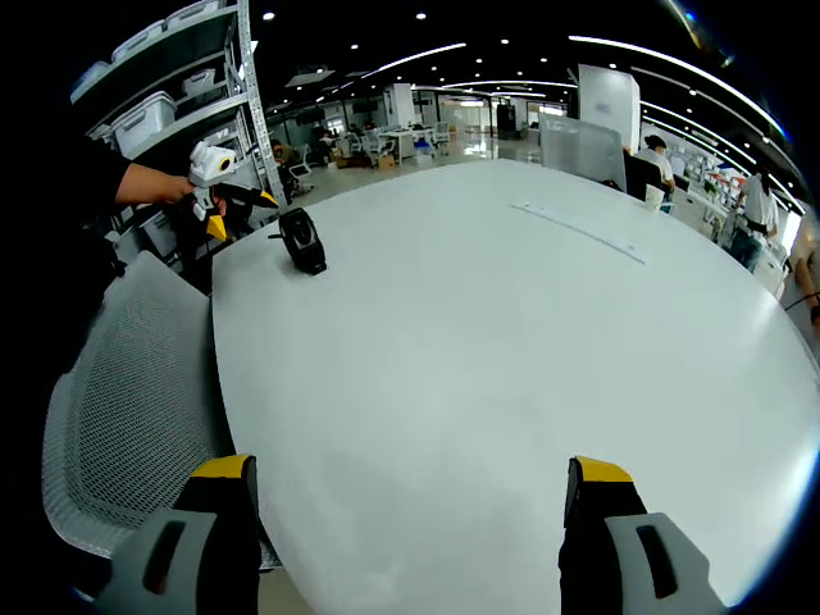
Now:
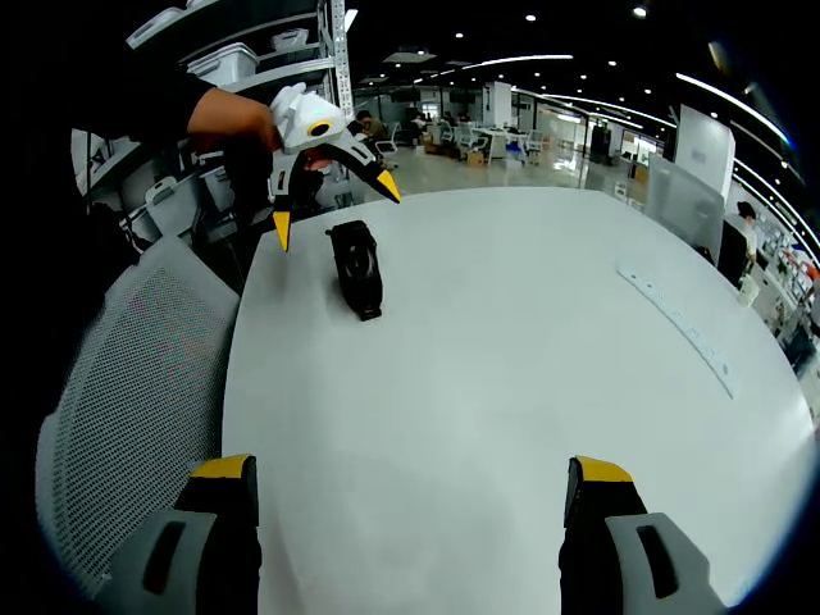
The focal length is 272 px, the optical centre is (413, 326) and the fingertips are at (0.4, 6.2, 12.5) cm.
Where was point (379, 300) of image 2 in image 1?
[324, 259]
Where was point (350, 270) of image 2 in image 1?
[298, 240]
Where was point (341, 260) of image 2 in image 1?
[289, 234]
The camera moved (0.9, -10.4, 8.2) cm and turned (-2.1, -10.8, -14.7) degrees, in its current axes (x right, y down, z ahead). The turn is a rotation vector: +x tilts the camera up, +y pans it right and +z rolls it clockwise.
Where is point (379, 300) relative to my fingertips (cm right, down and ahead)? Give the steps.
Match in image 1: (324, 259)
Lens distortion: too large to triangulate
Estimated depth ≈ 29.4 cm
Right of the camera = (x - centre x) * depth / focal length = (379 - 413) * 29.4 / 272 = -3.7 cm
Down from the camera = (y - centre y) * depth / focal length = (300 - 326) * 29.4 / 272 = -2.8 cm
Offset = (right, down, depth) - fingertips = (-3.7, -2.8, 29.4) - (0.4, 6.2, 12.5) = (-4.1, -9.0, 16.9) cm
If I closed now, would that point be between the fingertips? no
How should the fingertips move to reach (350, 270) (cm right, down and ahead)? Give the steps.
Match in image 1: (298, 240)
Lens distortion: too large to triangulate
Estimated depth ≈ 28.2 cm
Right of the camera ≈ -6.8 cm
Down from the camera ≈ -6.0 cm
Offset = (right, down, depth) - fingertips = (-6.8, -6.0, 28.2) - (0.4, 6.2, 12.5) = (-7.2, -12.2, 15.7) cm
If I closed now, would that point be between the fingertips? no
